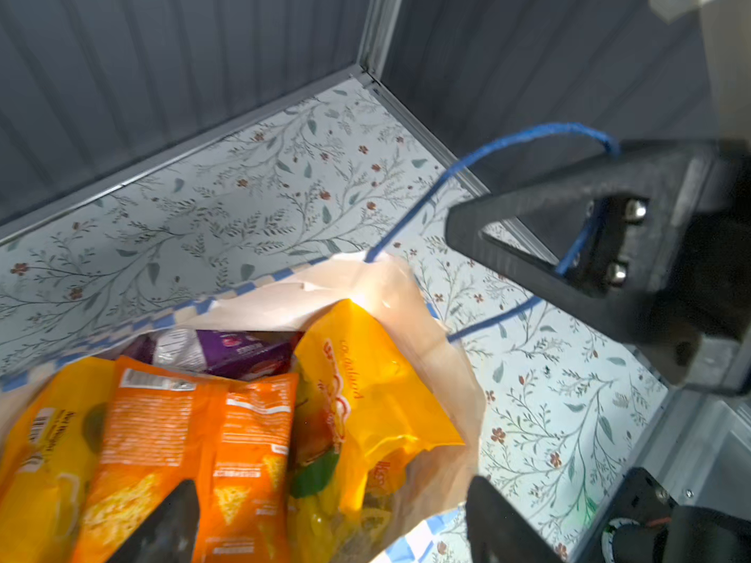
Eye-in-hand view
Input: To get to the yellow packet at (26, 526), must the small orange packet at (206, 430) move right or left in the picture?
Output: Left.
Input: To reach the yellow packet at (26, 526), which vertical direction in the picture must the small orange packet at (206, 430) travel?
Output: Down.
